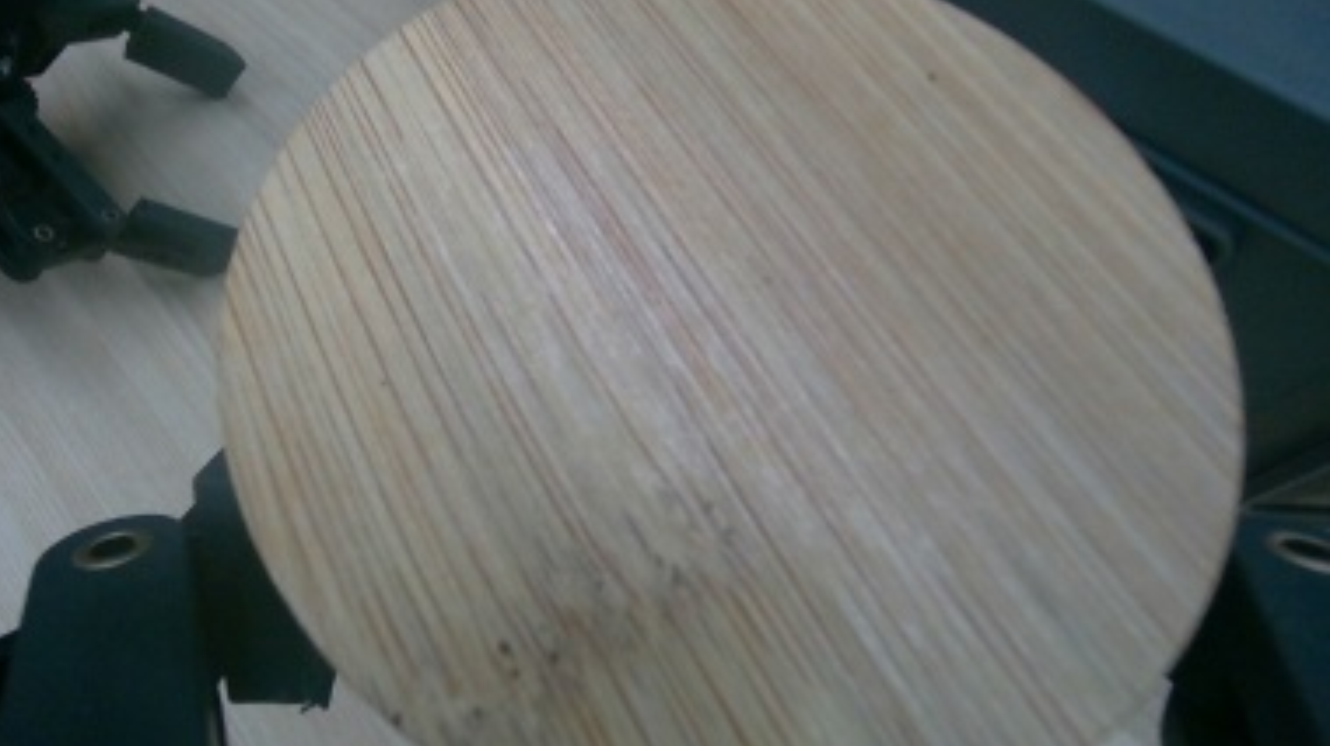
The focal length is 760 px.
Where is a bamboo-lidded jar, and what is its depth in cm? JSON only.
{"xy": [733, 365], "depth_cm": 6.2}
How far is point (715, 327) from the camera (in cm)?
6.3
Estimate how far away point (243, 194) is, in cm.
28.3
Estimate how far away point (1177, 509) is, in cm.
5.6
